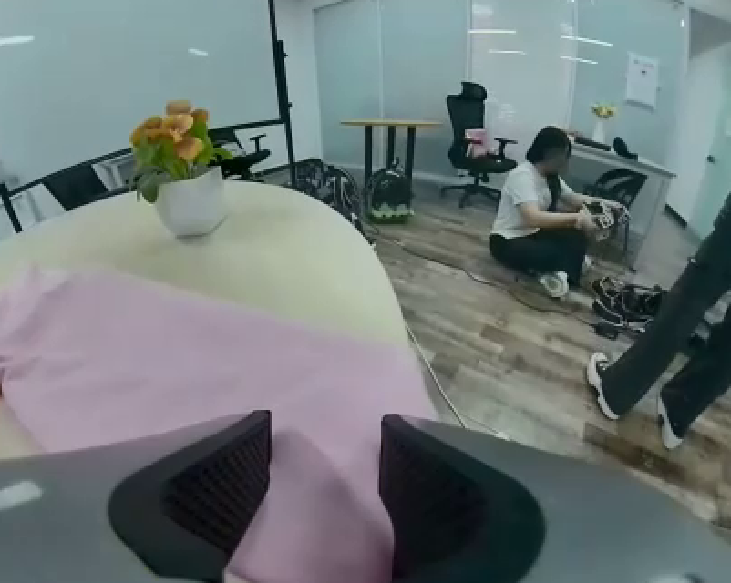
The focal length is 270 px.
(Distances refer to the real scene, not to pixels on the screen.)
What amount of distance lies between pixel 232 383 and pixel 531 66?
348.6 centimetres

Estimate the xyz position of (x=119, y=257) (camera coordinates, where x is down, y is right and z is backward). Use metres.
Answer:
(-0.037, -0.277, -0.240)

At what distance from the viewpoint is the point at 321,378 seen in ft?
0.455

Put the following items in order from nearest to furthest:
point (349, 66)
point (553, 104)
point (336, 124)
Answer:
point (553, 104) < point (349, 66) < point (336, 124)

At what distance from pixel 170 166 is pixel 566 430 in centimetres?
125.5

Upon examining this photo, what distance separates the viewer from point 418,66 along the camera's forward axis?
266.7cm

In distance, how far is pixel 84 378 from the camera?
11.7 centimetres

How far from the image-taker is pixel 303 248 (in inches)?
9.94

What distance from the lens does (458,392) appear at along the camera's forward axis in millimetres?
973

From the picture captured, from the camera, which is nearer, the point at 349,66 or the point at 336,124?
the point at 349,66

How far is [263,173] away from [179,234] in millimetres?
3789

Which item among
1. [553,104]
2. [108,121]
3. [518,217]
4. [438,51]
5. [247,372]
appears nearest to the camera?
[247,372]

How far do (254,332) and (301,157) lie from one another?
14.668ft

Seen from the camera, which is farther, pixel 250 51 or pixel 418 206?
pixel 418 206

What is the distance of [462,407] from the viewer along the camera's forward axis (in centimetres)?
92.6

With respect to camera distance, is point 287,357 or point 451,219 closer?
point 287,357

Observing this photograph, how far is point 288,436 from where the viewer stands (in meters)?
0.112

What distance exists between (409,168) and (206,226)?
2.601m

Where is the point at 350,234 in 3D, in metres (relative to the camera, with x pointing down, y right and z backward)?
(-0.059, -0.014, -0.279)

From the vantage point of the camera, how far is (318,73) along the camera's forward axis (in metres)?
3.340

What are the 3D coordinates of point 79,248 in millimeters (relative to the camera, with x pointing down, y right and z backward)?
(-58, -399, -265)

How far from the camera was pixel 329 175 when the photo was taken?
2.000 meters

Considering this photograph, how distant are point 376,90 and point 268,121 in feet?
9.509
